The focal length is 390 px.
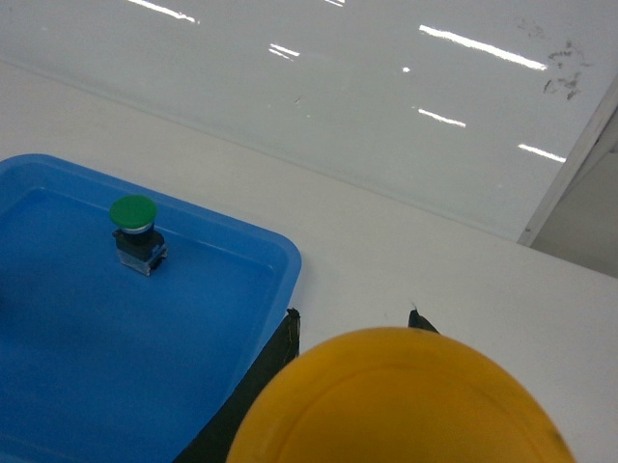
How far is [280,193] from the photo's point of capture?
0.488 metres

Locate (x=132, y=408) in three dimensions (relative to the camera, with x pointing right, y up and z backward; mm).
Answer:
(-140, -130, -298)

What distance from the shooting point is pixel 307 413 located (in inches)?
2.48

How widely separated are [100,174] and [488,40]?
460 millimetres

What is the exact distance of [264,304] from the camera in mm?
375

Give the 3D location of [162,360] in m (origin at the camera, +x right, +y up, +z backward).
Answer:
(-0.128, -0.101, -0.326)

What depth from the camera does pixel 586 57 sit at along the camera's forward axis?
446 millimetres

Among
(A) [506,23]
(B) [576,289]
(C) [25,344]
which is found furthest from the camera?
(B) [576,289]

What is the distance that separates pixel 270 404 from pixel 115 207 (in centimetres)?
30.7

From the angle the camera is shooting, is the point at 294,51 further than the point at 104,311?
Yes

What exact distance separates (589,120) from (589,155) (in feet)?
0.147

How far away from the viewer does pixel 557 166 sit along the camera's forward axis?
50.0 cm

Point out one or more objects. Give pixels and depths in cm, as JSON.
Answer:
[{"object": "yellow button", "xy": [406, 399], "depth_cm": 6.4}]

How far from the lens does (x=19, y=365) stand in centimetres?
30.1

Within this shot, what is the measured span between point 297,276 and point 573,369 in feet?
1.027

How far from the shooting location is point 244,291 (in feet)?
1.256

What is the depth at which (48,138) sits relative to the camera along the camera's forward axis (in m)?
0.467

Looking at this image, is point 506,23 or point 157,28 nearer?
point 506,23
